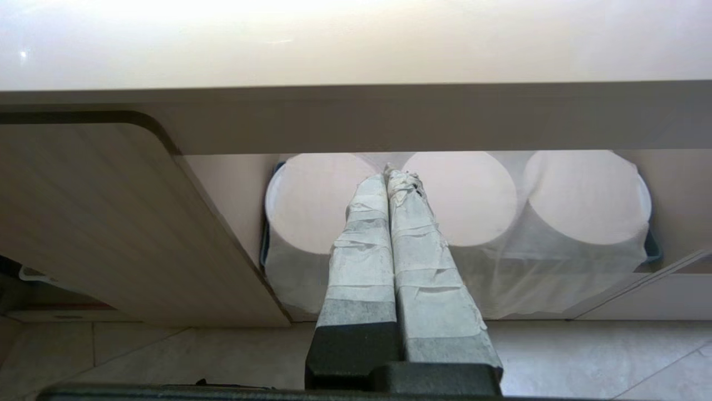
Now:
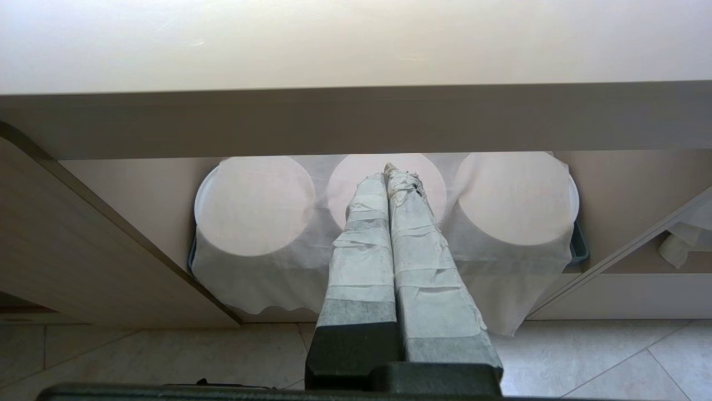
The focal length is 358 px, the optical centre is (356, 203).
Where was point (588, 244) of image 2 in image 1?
[661, 244]
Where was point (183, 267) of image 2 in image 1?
[257, 265]
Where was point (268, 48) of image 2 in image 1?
[423, 43]
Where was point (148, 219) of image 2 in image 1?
[235, 216]
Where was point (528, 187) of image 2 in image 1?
[597, 187]
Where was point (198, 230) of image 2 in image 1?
[271, 228]
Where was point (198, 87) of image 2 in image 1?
[366, 81]
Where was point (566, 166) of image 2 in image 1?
[634, 165]
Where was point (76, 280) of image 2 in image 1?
[149, 277]
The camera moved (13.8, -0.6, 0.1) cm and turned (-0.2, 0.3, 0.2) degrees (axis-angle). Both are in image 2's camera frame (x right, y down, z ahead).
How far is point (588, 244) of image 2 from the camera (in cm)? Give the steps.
In image 1: (661, 244)
Lens distortion: too large to triangulate
Estimated depth: about 69.0 cm
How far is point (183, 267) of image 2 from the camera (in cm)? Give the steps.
In image 1: (257, 265)
Lens distortion: small
Corrected for the turn = (257, 265) rotated by (0.2, -0.3, -0.2) degrees = (255, 264)
Shift in x = 255 - 183 = 72 px
Pixels from centre = 255 - 356 = -101 px
Depth = (focal length * move right - pixels from centre * move ahead) / shift = (358 * 13.8 - (-101) * 0.1) / 72 = (4940.4 - (-10.1)) / 72 = 4950.5 / 72 = 68.8 cm
